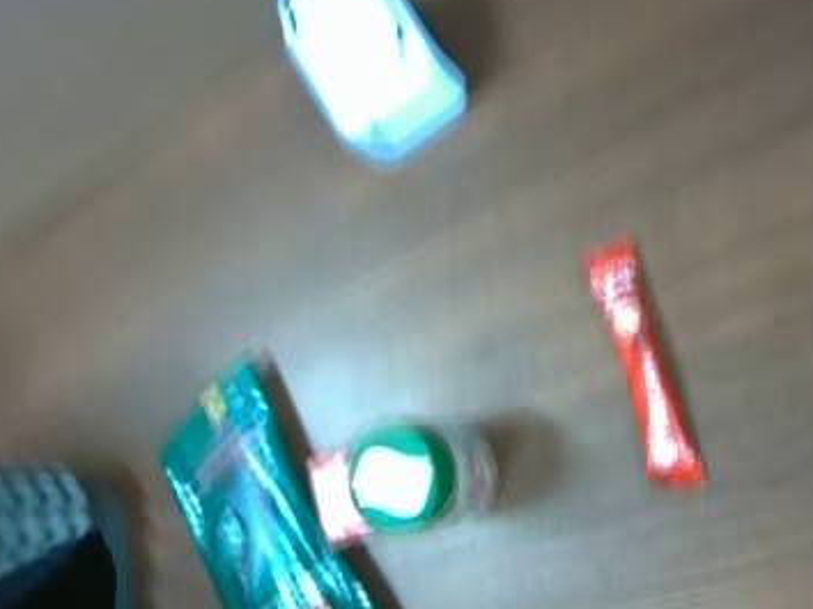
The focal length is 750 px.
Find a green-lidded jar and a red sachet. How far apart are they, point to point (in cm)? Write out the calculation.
Green-lidded jar: at (421, 481), depth ≈ 43.5 cm
Red sachet: at (614, 274), depth ≈ 47.7 cm
Difference across the image ≈ 17.2 cm
Depth difference = 47.7 - 43.5 = 4.2 cm
Distance = √(difference across the image² + depth difference²) = √(17.2² + 4.2²) = 17.7 cm
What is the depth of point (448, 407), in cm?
53.1
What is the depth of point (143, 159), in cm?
73.6
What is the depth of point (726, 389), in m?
0.443
